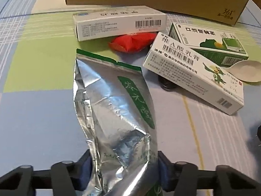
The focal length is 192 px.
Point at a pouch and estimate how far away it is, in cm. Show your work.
Position in the image: (114, 109)
Endpoints: (83, 129), (155, 124)
Size in the image = √((155 - 83)² + (129 - 124)²) = 72 px
Physical size ≈ 5.4 cm
Depth = focal length × physical size / size in the image = 192 × 5.4 / 72 = 14.4 cm
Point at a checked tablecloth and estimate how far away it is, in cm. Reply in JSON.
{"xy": [0, 88], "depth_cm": 19.9}
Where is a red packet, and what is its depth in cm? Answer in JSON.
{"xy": [132, 42], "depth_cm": 22.1}
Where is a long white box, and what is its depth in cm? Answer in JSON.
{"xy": [119, 22], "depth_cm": 22.2}
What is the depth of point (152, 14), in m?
0.233
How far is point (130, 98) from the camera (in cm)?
14.9
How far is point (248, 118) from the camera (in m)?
0.214
